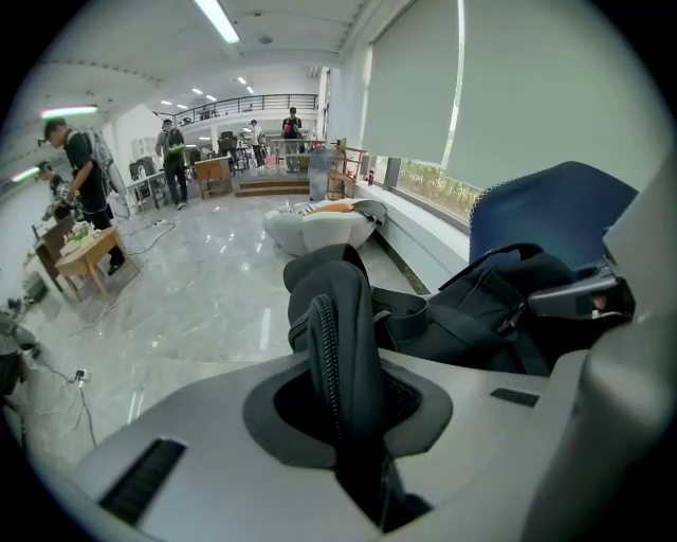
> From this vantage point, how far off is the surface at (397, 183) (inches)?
61.6 in.
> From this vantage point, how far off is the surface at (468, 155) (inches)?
23.9 in.
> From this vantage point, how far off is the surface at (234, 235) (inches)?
53.7 in.
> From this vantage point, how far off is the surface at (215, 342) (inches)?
23.1 in.
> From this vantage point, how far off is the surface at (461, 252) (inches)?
24.2 in.
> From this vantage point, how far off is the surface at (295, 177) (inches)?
120.1 in.
